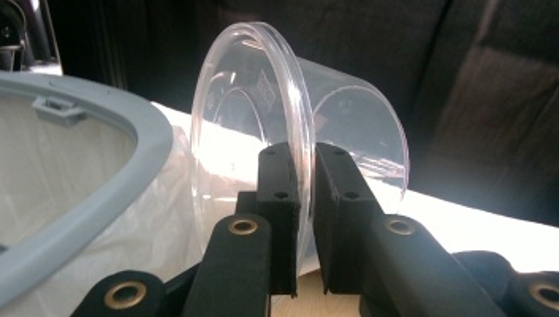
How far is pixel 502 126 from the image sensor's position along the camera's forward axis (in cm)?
113.0

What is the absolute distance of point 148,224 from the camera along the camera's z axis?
0.541 feet

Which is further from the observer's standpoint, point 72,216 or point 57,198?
point 57,198

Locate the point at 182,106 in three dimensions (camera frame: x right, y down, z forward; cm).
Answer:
(-43.4, -23.1, 153.2)

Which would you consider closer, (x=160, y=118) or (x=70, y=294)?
(x=70, y=294)

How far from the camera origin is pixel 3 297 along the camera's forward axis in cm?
11.1

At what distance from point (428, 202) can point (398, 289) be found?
1.370 meters

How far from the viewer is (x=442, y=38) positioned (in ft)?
3.489

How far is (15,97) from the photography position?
0.233 metres

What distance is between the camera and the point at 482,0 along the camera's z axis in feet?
3.224

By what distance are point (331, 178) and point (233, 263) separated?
0.036 metres

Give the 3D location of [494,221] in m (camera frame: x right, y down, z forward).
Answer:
(0.787, 0.229, 1.271)

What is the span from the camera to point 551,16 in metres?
0.948

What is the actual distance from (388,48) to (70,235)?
3.790 feet

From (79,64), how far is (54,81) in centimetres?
128.7

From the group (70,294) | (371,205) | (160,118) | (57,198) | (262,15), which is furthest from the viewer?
(262,15)

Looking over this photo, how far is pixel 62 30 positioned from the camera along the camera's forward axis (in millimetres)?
1233

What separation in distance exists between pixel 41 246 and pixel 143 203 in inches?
1.90

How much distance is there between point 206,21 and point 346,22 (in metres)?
0.522

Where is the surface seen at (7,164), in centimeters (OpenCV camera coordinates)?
(-21.7, 0.4, 26.5)

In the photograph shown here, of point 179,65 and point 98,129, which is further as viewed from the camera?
point 179,65

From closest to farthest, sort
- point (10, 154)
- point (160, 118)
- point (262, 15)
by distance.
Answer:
point (160, 118)
point (10, 154)
point (262, 15)

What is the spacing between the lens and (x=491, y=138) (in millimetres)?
1164
